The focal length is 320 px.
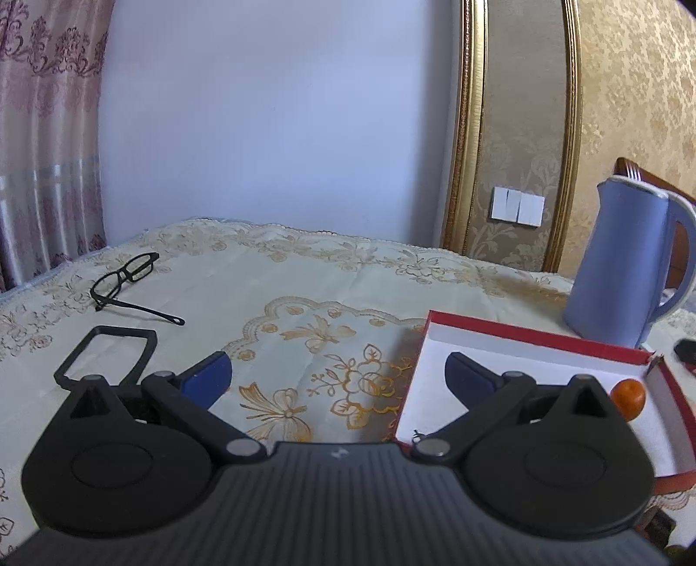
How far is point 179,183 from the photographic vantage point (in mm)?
957

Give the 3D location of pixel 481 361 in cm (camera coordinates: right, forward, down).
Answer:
(14.6, 30.2, 8.8)

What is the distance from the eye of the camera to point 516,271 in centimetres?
58.0

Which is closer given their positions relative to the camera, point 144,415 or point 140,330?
point 144,415

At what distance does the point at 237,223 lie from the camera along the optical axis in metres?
0.729

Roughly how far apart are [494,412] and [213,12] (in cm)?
121.5

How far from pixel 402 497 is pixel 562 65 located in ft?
3.620

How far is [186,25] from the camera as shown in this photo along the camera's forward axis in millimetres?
761

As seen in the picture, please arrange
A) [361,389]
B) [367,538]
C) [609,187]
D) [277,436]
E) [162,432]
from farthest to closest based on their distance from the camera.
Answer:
1. [609,187]
2. [361,389]
3. [277,436]
4. [162,432]
5. [367,538]

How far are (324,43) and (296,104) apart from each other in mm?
211

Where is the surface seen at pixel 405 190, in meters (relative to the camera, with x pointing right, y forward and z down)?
(0.194, 0.914, -0.247)

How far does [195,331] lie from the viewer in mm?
323

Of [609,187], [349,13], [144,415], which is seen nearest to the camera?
[144,415]

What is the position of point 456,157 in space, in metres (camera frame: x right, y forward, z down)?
(0.307, 0.771, -0.309)

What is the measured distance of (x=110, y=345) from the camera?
0.275 metres

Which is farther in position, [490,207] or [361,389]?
[490,207]

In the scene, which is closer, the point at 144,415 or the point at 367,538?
the point at 367,538

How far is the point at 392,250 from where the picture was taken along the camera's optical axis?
62.2cm

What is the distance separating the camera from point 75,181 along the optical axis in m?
0.869

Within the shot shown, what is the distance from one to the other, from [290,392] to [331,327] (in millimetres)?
113

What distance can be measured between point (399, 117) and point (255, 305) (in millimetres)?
718

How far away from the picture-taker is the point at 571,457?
0.046 meters

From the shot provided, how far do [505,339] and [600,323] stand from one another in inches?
6.90
